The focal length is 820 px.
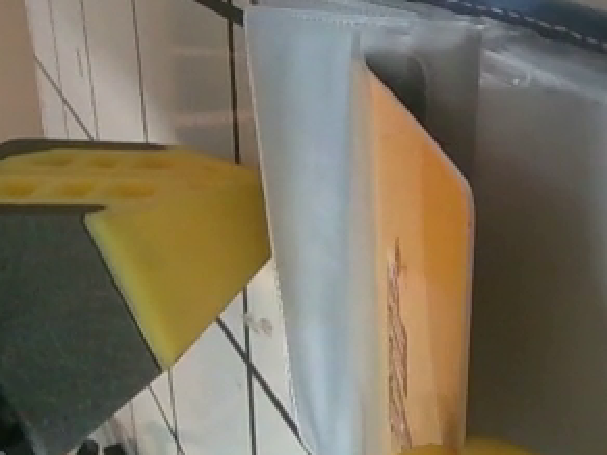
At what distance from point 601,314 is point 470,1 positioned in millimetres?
45

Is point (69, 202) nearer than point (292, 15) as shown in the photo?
No

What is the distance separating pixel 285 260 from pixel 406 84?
0.058m

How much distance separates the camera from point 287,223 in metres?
0.163

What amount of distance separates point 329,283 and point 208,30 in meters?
0.091

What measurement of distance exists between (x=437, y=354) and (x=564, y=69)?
40 mm

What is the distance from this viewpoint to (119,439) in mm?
544

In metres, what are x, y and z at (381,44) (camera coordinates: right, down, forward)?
(0.012, -0.028, 0.124)

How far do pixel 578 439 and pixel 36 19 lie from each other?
1.672 feet

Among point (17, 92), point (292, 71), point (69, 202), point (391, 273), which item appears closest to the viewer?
point (391, 273)

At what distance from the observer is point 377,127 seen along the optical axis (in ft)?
0.408

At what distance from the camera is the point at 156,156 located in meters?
0.199

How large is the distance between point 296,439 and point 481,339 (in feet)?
0.351

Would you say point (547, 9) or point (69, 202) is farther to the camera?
point (69, 202)

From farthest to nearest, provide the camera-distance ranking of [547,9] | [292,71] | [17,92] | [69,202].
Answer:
[17,92], [69,202], [292,71], [547,9]

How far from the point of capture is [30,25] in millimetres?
576

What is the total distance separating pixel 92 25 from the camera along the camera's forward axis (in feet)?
1.207

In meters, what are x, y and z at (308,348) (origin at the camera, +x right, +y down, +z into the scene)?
(0.002, 0.025, 0.172)

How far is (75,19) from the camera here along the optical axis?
40.3 centimetres

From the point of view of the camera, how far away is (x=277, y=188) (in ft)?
0.530

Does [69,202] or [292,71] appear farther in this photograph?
[69,202]

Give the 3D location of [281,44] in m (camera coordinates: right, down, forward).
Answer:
(-0.004, -0.032, 0.146)

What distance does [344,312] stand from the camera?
157 mm
